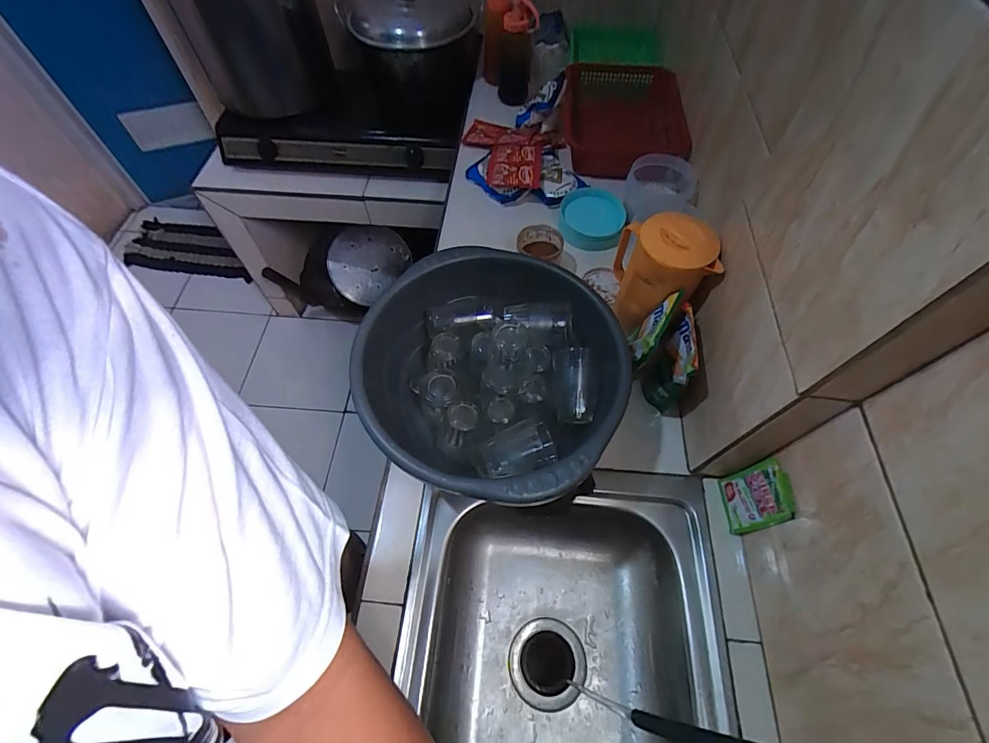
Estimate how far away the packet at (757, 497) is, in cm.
55.4
